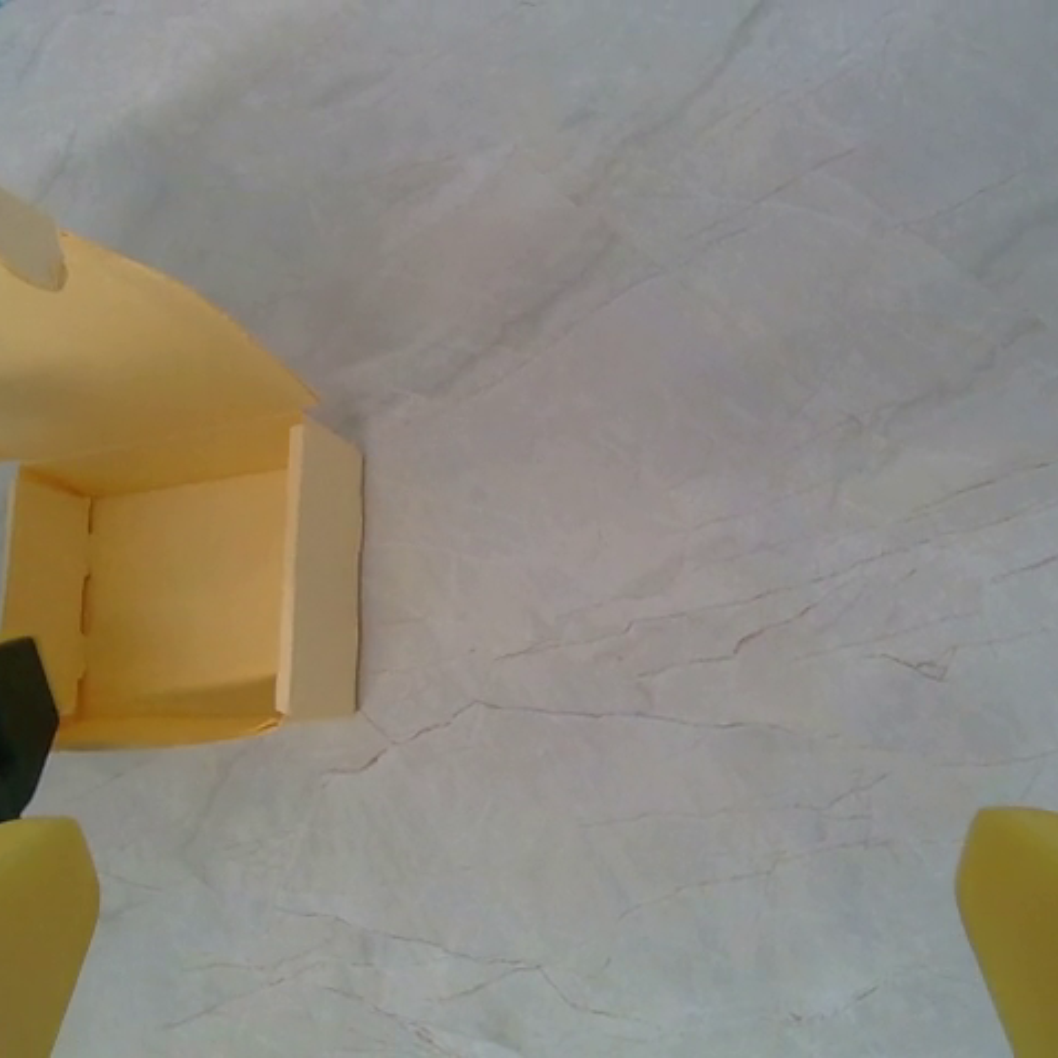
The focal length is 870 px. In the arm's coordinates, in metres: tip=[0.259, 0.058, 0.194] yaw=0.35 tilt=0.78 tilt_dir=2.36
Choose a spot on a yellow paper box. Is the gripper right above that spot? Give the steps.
Yellow paper box: pixel (188, 515)
Going straight down, the gripper lands at: (760, 777)
Gap right in the picture ≈ -0.229 m
Gap up in the picture ≈ 0.105 m
Picture right, in the arm's axes = (cos(yaw), sin(yaw)) = (cos(0.35), sin(0.35)) = (0.939, 0.343)
Picture up, in the arm's axes = (-sin(yaw), cos(yaw)) = (-0.343, 0.939)
Move = gap right × picture right + gap up × picture up = -0.229 × (0.939, 0.343) + 0.105 × (-0.343, 0.939) = (-0.251, 0.020) m
Goal = tip + move = (0.259, 0.058) + (-0.251, 0.020) = (0.008, 0.078) m
Distance to move = √((-0.251)² + 0.020²) = 0.252 m
Lined up (within 0.02 m)? 0.252 ≥ 0.02, so no
